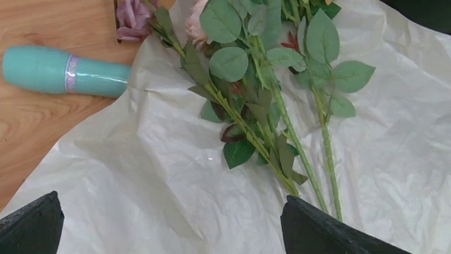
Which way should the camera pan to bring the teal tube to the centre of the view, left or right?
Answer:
left
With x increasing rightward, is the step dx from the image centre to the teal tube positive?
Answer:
no
